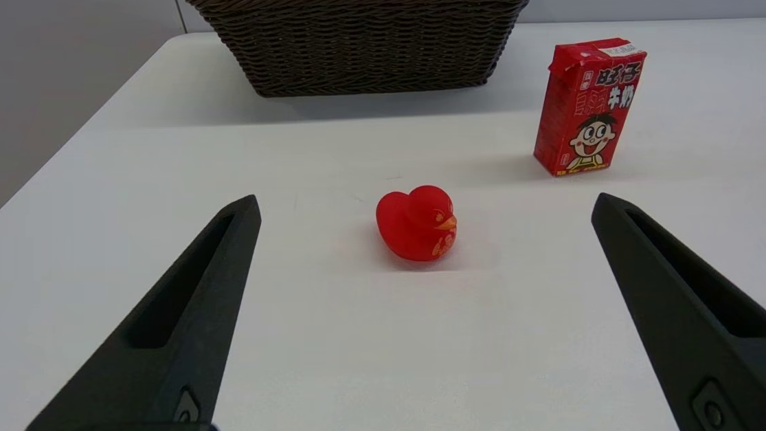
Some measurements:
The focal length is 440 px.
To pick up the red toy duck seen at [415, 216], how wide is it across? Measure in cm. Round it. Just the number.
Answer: 4
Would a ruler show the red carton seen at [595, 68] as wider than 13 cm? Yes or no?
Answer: no
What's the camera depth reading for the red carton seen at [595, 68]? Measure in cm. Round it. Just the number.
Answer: 27
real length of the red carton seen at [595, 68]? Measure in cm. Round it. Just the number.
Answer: 9
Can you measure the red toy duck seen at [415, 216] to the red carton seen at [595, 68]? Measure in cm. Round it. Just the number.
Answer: 15
